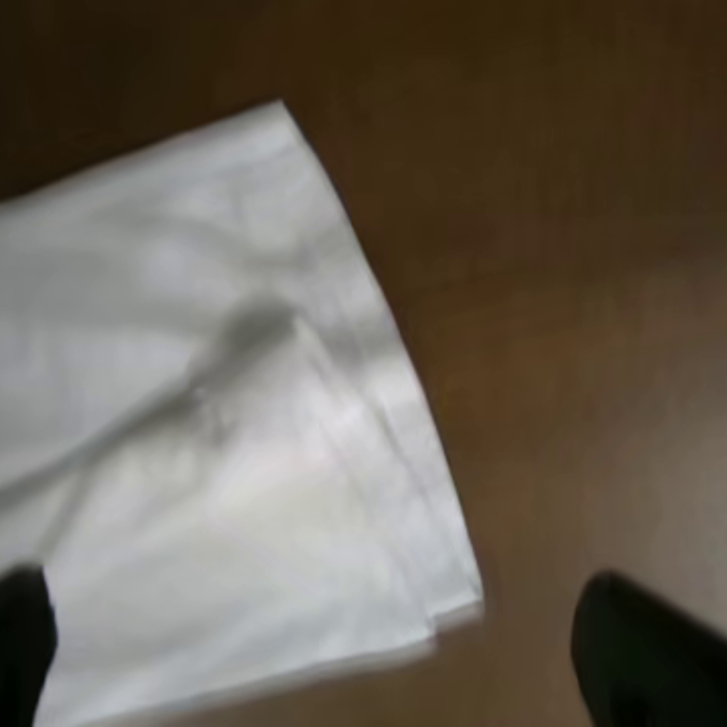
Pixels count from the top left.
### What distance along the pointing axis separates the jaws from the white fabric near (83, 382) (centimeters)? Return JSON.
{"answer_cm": 21.1}

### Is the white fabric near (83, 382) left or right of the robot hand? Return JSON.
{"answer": "left"}

